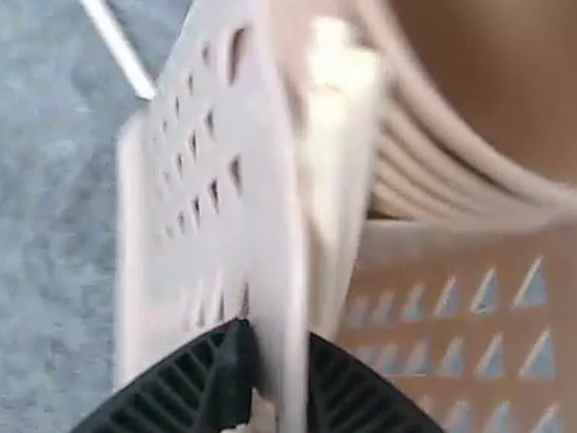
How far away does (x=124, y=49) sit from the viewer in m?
0.29

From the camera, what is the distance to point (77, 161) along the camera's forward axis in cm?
28.6

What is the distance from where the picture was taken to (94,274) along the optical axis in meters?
0.28

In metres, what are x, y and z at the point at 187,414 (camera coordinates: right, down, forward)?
(-0.016, 0.030, 0.105)

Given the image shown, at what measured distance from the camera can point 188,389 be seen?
111mm

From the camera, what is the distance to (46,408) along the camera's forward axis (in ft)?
0.91

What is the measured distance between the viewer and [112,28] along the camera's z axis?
11.34 inches

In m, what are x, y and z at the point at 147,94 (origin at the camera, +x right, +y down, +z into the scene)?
(-0.059, -0.051, 0.290)

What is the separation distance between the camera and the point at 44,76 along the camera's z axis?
0.28 metres

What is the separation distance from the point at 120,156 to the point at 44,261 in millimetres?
52

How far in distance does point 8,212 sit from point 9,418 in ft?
0.27

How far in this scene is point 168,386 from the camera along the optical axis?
0.363ft

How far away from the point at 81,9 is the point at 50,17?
13mm

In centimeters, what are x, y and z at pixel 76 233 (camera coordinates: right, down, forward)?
(-8.6, 0.7, 28.0)

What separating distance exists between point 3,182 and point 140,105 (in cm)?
6.3

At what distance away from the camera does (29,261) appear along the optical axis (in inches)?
10.84
